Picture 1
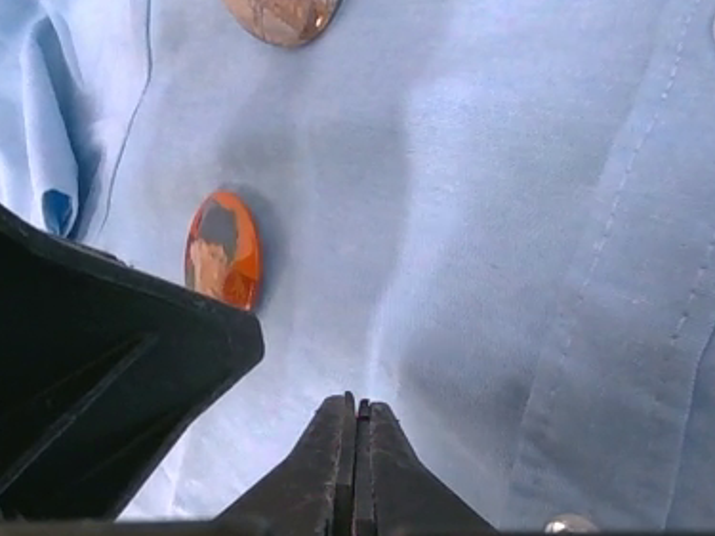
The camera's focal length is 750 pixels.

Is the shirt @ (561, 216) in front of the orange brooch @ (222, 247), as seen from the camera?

yes

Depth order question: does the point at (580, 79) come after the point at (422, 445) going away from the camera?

no

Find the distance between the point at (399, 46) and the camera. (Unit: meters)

0.168 meters

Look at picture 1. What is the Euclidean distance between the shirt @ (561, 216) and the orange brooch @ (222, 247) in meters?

0.104 meters

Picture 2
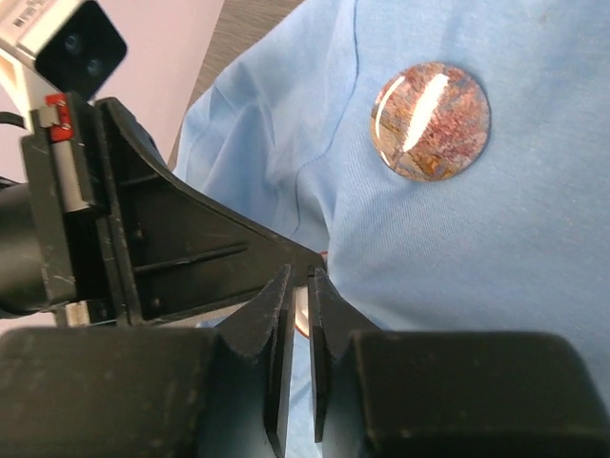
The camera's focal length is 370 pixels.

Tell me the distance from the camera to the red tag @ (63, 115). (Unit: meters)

0.140 meters

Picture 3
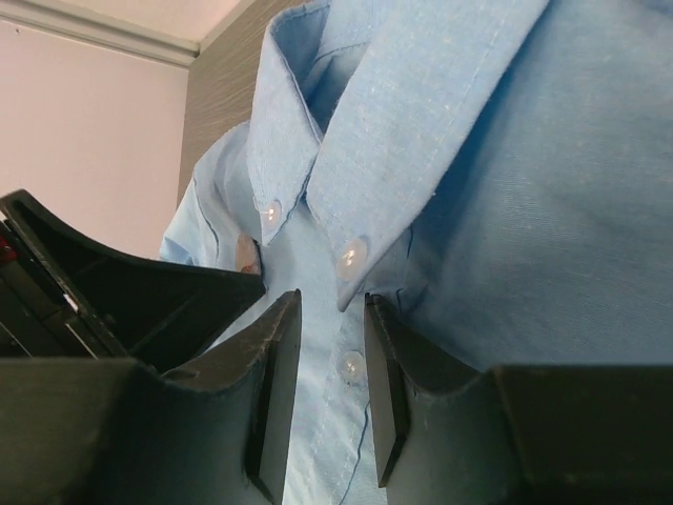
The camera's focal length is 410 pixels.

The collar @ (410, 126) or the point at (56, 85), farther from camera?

the point at (56, 85)

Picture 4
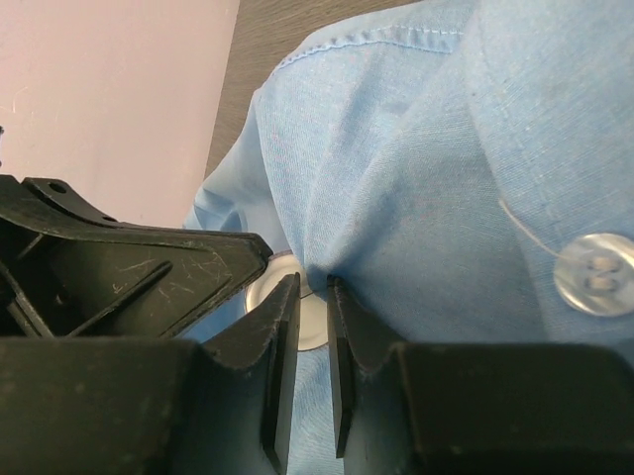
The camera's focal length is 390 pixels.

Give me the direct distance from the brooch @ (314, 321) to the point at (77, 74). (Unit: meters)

0.400 meters

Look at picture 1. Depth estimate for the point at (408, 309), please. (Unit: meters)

0.161 meters

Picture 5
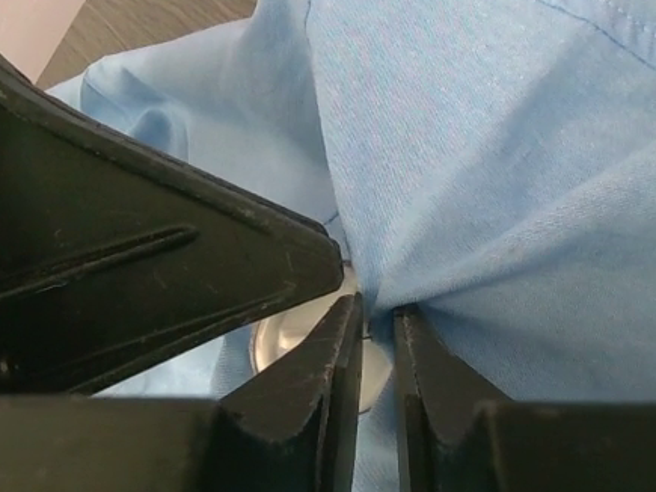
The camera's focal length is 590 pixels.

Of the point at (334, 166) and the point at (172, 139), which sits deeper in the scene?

the point at (172, 139)

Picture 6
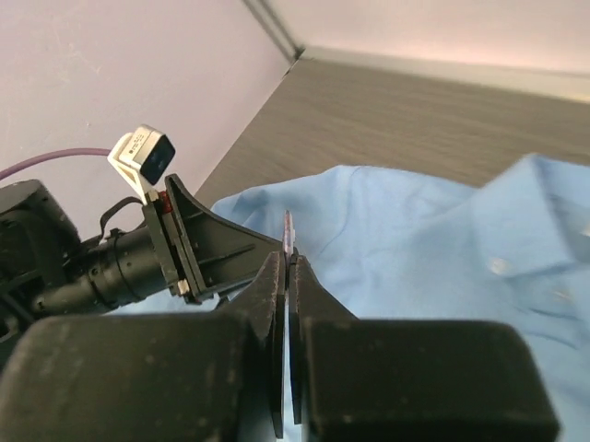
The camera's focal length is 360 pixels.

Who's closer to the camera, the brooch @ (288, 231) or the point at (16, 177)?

the brooch @ (288, 231)

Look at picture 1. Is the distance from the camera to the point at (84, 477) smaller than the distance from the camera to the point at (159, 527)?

no

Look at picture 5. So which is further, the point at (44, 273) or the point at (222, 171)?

the point at (222, 171)

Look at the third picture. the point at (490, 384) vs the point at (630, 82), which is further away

the point at (630, 82)

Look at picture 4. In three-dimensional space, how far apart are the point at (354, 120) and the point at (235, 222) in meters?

0.146 meters

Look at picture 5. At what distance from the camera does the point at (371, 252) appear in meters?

0.143 meters

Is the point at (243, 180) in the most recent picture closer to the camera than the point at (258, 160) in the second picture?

no

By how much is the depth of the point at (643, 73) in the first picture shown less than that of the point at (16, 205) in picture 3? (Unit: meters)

0.026 meters

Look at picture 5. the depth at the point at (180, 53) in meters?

0.230 meters

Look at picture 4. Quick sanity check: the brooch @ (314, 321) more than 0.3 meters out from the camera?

no

